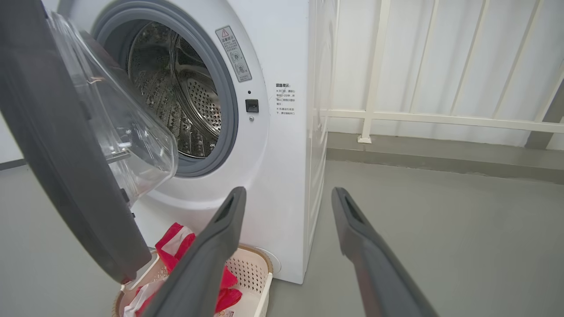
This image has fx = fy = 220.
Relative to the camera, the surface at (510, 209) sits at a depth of 32 inches.
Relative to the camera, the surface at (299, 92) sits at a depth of 13 inches.
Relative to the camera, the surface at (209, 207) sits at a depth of 20 inches.
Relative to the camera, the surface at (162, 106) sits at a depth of 29 inches.
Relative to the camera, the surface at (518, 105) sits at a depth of 39 inches.
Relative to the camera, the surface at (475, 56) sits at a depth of 38 inches.
